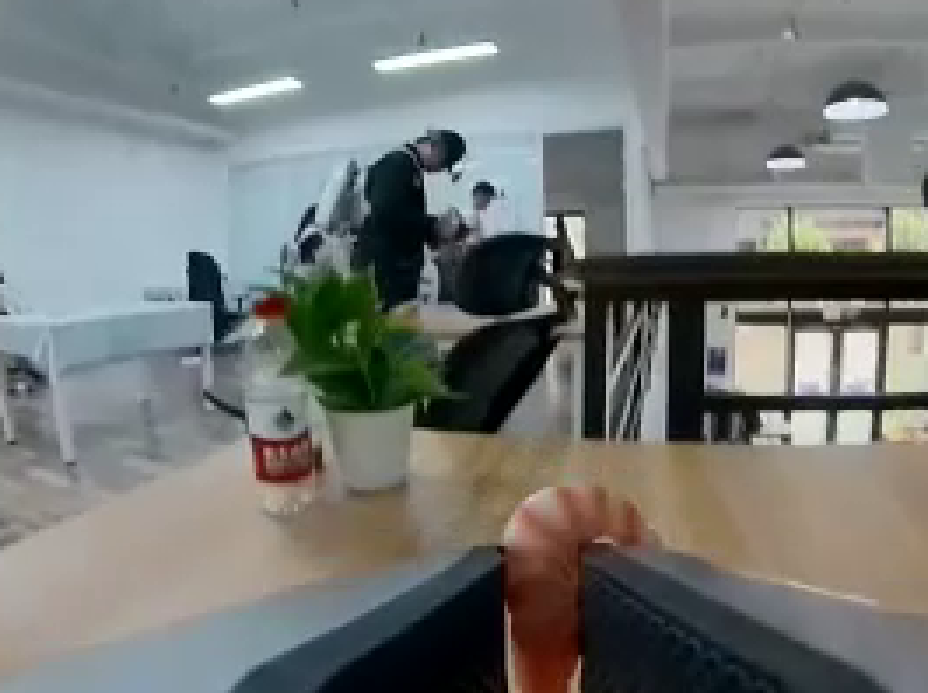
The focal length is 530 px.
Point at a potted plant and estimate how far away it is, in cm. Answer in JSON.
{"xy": [358, 358], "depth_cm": 53.2}
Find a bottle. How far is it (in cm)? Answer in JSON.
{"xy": [281, 446], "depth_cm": 48.5}
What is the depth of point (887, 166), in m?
6.687
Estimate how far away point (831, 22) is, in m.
5.089
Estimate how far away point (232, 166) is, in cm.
604.6
